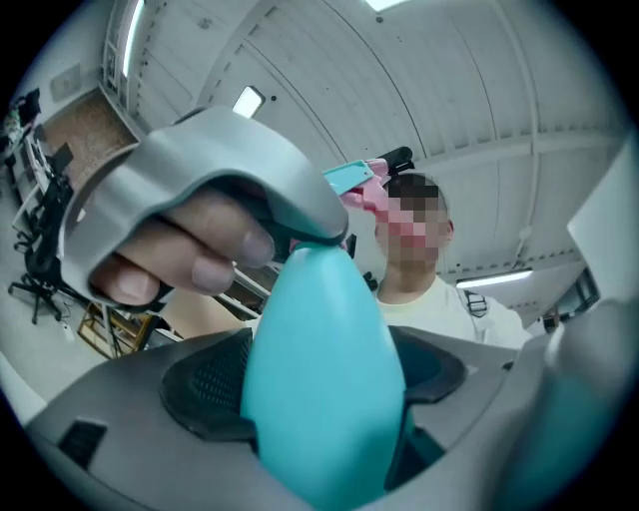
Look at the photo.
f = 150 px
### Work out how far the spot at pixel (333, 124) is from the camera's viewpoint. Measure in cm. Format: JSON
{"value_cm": 130.1}

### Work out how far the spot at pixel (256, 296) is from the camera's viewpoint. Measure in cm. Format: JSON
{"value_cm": 319.0}

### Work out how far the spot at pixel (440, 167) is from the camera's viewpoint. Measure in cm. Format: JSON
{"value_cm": 108.1}

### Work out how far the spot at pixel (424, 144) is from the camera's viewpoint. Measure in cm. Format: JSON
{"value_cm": 114.2}

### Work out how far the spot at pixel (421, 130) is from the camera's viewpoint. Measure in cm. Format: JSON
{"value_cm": 105.3}

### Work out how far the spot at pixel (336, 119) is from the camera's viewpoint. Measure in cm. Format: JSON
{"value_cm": 125.1}

